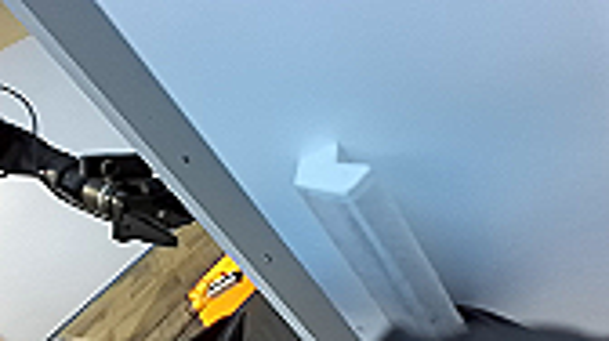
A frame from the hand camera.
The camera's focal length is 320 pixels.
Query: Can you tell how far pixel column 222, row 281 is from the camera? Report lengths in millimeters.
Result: 2051
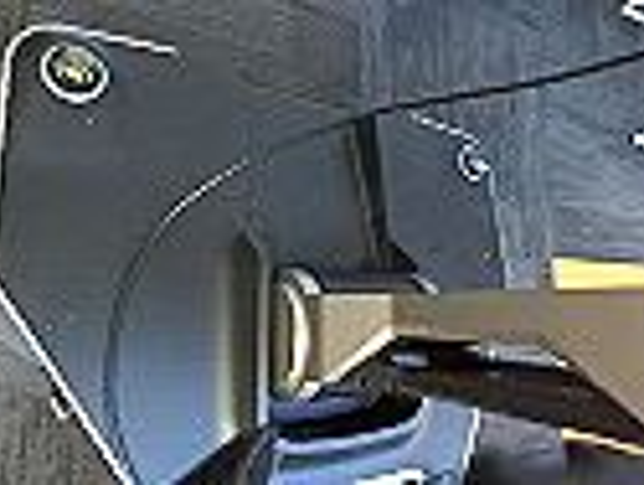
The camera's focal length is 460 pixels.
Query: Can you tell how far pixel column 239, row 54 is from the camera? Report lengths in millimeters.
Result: 843
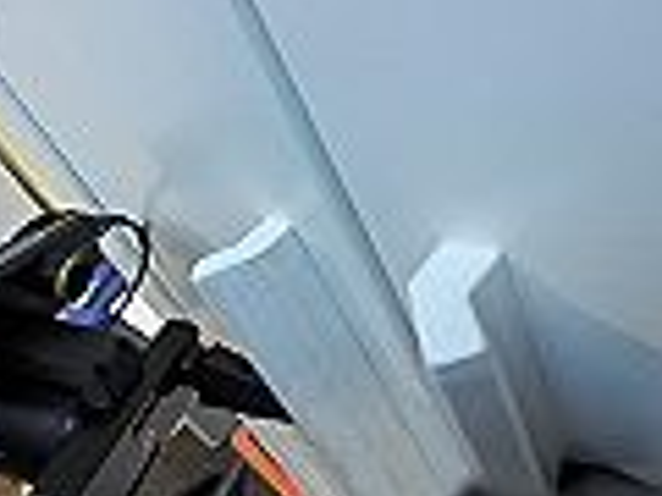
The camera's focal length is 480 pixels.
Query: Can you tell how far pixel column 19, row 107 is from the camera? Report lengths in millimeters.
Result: 313
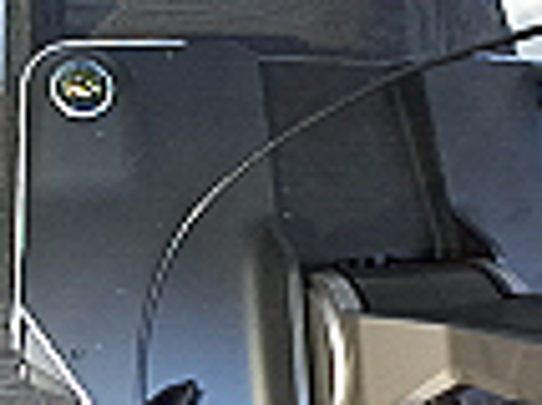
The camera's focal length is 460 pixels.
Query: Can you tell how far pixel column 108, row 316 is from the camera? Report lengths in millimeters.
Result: 375
